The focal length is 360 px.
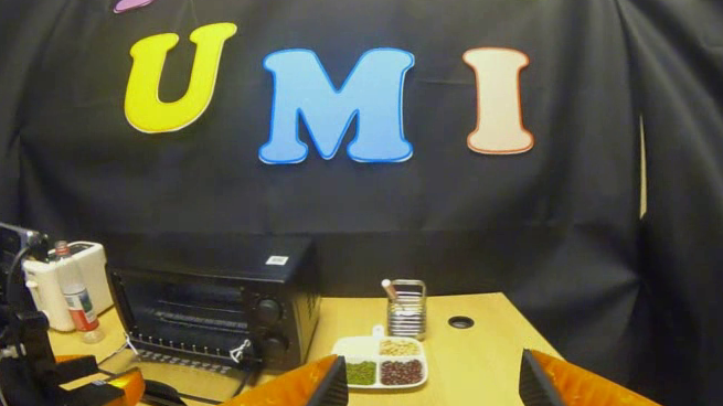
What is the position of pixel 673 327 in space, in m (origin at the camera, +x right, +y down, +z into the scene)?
(0.795, 0.375, 0.600)

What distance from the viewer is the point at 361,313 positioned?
2.444 ft

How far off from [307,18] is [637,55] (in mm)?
907

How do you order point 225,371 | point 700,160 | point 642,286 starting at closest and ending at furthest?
point 225,371 < point 700,160 < point 642,286

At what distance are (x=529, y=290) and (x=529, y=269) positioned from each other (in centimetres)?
6.2

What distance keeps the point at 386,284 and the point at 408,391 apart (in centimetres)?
21.0

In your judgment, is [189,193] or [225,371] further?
[189,193]

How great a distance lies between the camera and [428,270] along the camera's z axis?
79.6cm

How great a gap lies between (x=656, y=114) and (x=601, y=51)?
251 millimetres

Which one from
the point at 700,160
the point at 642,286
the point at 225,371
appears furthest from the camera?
the point at 642,286

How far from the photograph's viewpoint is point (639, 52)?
686 mm

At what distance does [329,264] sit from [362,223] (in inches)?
5.31

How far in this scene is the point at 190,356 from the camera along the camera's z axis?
18.41 inches

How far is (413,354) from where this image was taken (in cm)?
53.7

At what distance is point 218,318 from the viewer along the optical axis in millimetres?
576

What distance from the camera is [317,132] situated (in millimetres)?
764

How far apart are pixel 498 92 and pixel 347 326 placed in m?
0.680

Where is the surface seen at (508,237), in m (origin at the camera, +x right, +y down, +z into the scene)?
(0.343, 0.093, 0.778)

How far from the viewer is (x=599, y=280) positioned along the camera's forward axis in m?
0.739

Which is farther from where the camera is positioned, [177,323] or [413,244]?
[413,244]

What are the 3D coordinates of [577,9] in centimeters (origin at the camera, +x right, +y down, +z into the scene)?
(57.3, -64.1, 72.2)

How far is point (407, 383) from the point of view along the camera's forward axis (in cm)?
45.4
